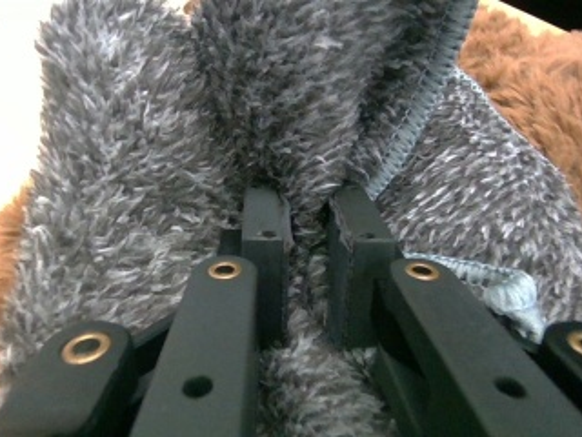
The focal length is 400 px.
How far apart, point to point, are the surface at column 410, row 405 and the surface at column 104, row 337? No need to be exact. Tell me briefly.
roughly 52 millimetres
How far apart, point to point, are the surface at column 197, row 106 and the surface at column 144, row 53? No need to be exact. Tell me briefly.
roughly 19 millimetres
How far apart, point to point, are the surface at column 226, row 330 and the surface at column 346, row 71? No need to be exact. Tell me briefly.
roughly 65 millimetres
How far is the surface at column 104, row 337 from where the picture was taken? No need to be exact. Tell me briefly.
61 millimetres from the camera.
Which is at a greater distance from the camera, the surface at column 410, row 405 or the surface at column 282, row 392? Answer in a sentence.
The surface at column 282, row 392 is further away.
Check whether the distance from the camera to the surface at column 346, row 71 exceeds 37 millimetres.
Yes.
